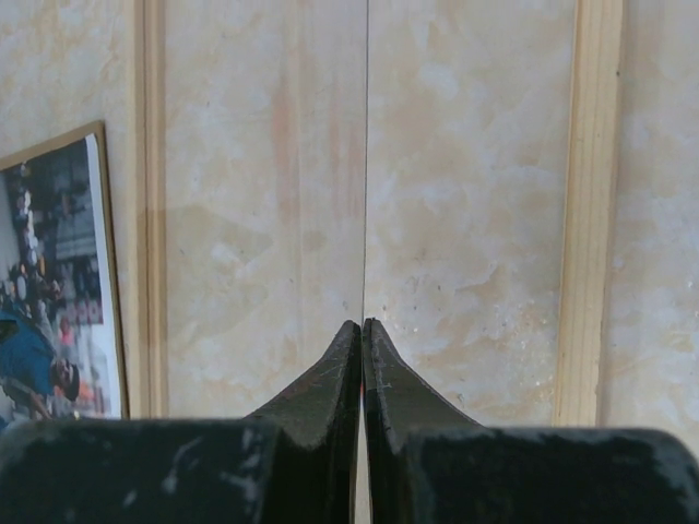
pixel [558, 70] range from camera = 20.7 centimetres
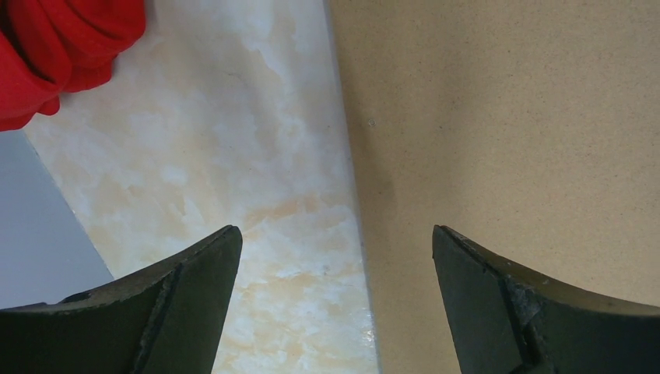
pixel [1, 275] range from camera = 25.6 centimetres
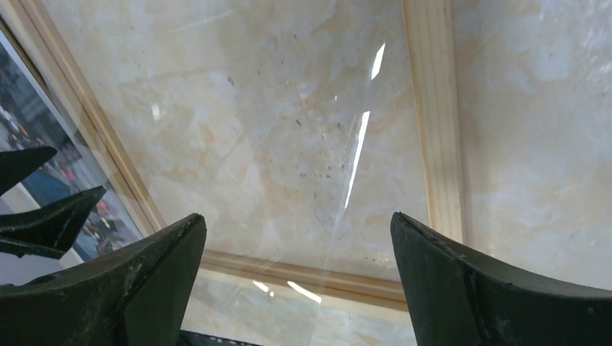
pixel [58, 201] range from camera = 32.2 centimetres
